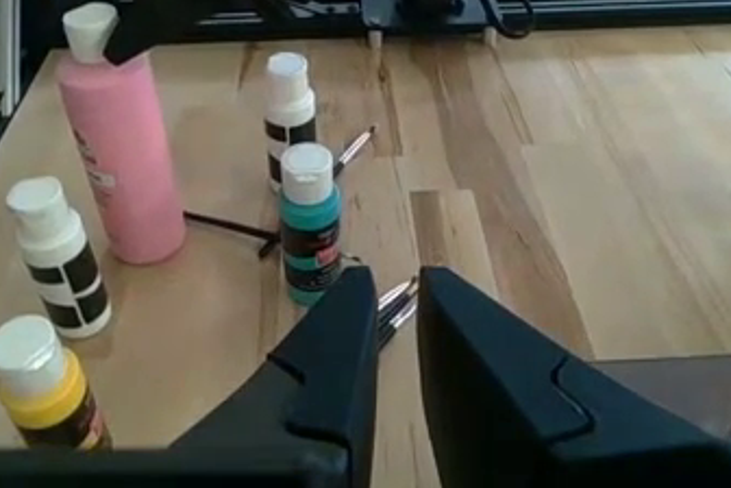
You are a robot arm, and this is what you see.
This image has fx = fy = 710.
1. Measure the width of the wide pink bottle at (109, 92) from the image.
4.7 centimetres
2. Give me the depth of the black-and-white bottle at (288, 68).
44.4 centimetres
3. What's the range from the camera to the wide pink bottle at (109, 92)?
37.0 centimetres
